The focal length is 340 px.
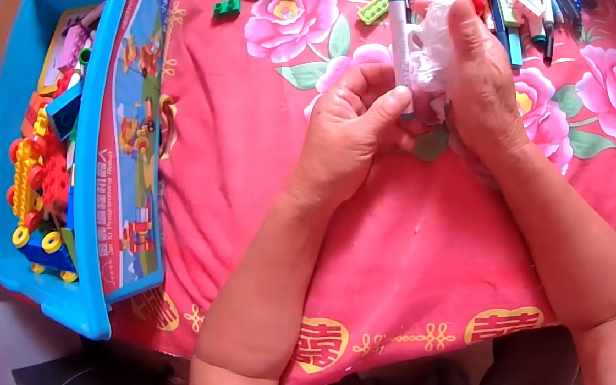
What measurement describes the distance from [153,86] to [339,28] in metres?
0.207

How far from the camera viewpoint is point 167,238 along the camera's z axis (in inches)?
13.78

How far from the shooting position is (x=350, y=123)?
229 mm

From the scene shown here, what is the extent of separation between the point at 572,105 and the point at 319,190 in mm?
242

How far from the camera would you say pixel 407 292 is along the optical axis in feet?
0.879

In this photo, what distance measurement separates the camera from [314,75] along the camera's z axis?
299 mm

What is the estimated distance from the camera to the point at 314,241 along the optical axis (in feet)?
0.893

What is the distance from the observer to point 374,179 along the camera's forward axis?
28.4 centimetres

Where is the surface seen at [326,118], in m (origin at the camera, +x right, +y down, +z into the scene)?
(0.012, -0.052, 0.236)

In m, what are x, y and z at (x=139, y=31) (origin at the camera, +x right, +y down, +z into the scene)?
(-0.184, -0.149, 0.289)

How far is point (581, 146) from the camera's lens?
0.224 metres

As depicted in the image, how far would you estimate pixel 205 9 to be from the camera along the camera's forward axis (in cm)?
34.1

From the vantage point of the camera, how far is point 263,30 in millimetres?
326

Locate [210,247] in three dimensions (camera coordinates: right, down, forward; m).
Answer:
(-0.099, 0.056, 0.328)
